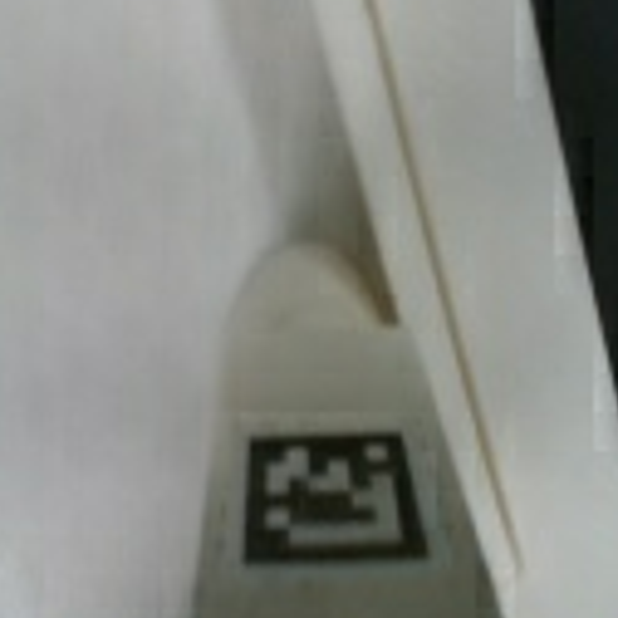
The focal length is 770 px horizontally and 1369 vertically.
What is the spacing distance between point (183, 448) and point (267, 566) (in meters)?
0.083

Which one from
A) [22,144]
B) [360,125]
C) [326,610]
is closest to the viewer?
[326,610]

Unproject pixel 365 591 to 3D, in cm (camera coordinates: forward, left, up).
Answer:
(7.4, -0.5, -1.5)

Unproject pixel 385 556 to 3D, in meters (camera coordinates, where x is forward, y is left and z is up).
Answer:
(0.077, -0.008, -0.014)

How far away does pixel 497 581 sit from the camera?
137 millimetres

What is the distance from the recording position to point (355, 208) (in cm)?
15.1

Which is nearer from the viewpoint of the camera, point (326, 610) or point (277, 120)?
point (326, 610)

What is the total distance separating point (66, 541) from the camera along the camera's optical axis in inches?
6.15

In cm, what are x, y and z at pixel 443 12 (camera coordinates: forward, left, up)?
(12.0, -2.1, 2.5)

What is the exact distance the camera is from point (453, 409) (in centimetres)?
13.1

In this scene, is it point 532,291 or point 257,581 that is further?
point 532,291

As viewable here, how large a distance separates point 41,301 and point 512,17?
9.0 cm

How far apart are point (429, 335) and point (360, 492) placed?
0.155 feet

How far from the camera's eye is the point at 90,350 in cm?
15.1

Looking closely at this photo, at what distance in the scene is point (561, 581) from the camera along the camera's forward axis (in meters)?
0.138

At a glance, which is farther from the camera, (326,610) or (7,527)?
(7,527)

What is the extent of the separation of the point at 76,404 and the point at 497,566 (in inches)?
3.24

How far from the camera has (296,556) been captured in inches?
3.02

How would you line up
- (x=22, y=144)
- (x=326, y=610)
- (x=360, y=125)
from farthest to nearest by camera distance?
(x=22, y=144) → (x=360, y=125) → (x=326, y=610)

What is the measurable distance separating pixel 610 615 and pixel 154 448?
3.46 inches

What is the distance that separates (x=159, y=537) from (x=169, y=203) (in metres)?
0.039

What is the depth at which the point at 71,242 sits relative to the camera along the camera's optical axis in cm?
14.7

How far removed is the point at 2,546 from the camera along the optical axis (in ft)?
0.509
